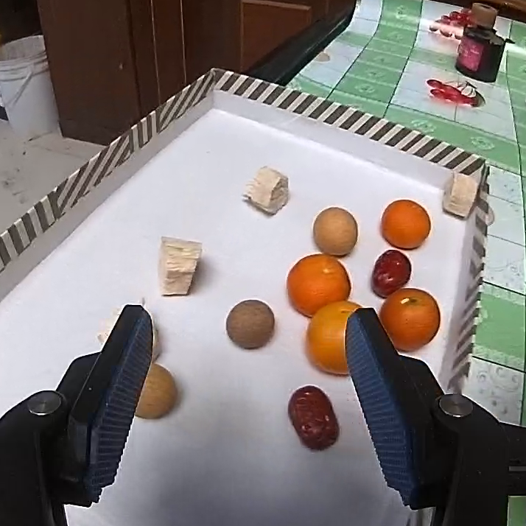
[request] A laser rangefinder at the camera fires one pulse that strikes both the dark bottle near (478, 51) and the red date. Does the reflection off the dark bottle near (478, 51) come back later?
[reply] yes
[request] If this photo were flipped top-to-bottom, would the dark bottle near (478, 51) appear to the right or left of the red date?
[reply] right
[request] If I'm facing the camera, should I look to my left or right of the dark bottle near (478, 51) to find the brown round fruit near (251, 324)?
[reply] right
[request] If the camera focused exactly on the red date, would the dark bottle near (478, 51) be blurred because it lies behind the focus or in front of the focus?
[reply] behind the focus
